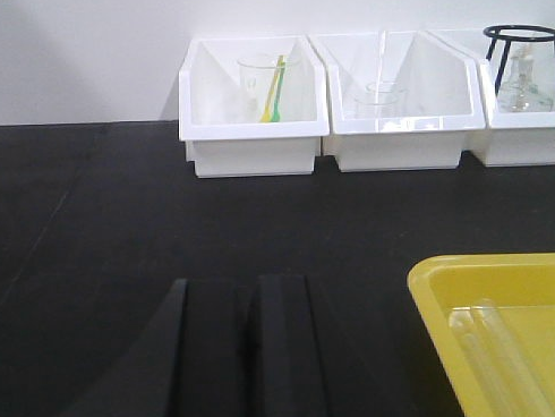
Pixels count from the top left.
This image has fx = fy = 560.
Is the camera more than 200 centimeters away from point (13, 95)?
No.
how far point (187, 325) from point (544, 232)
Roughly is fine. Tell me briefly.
48 centimeters
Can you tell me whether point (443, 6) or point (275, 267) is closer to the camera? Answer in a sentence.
It's point (275, 267).
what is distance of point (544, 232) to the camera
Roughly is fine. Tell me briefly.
Approximately 51 centimeters.
